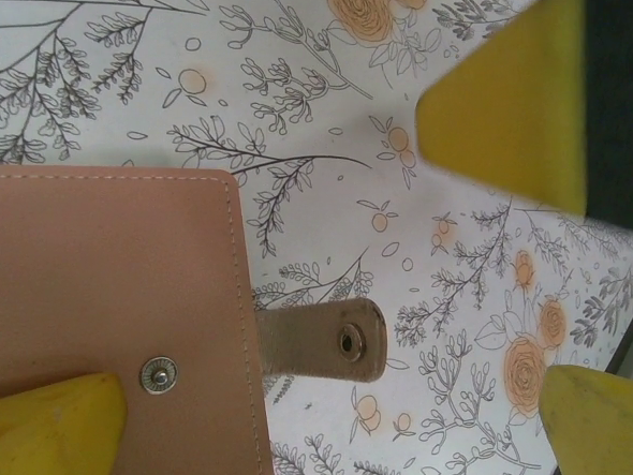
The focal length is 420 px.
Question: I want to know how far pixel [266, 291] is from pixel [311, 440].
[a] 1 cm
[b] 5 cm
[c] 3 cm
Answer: [b]

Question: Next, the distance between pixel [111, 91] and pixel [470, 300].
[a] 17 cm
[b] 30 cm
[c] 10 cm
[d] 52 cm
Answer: [a]

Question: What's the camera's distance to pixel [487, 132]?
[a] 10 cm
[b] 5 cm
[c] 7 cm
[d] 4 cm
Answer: [c]

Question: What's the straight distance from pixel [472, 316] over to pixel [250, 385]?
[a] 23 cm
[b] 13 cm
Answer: [b]

